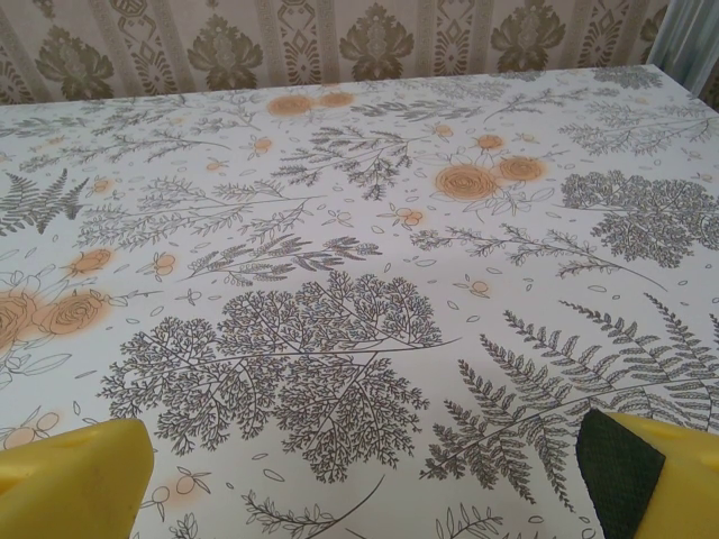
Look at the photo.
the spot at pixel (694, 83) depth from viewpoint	39.2 cm
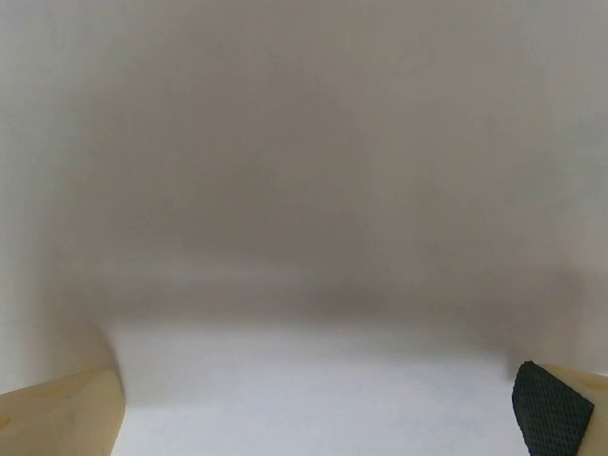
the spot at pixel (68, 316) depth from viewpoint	9.2 cm
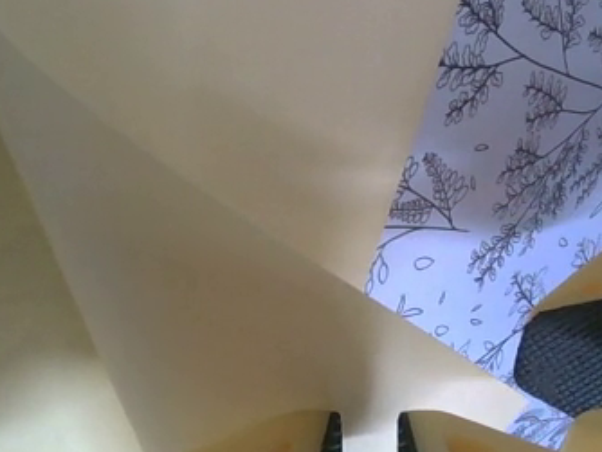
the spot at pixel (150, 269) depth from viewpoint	10.1 cm
